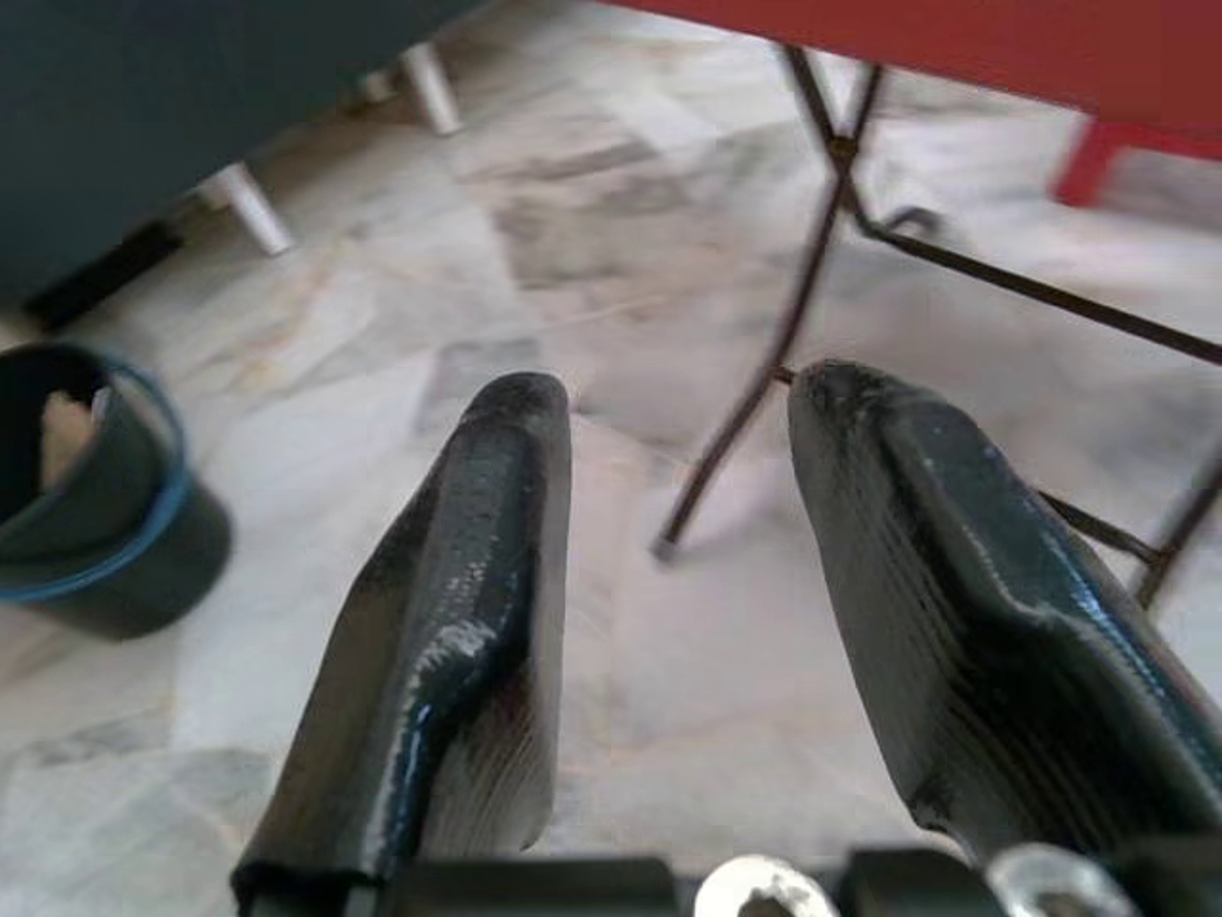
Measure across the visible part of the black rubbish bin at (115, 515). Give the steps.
Physical size ≈ 32.6 cm
Endpoints: (115, 362), (115, 637)
Size in pixels = 637 - 362 = 275 px
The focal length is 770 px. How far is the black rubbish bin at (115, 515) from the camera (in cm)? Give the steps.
Depth = focal length × physical size / size in pixels = 770 × 32.6 / 275 = 91.3 cm
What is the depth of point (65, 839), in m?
0.849
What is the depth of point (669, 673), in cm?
81.7
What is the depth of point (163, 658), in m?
0.939
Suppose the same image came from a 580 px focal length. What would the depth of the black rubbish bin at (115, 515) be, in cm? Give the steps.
Depth = focal length × physical size / size in pixels = 580 × 32.6 / 275 = 68.8 cm
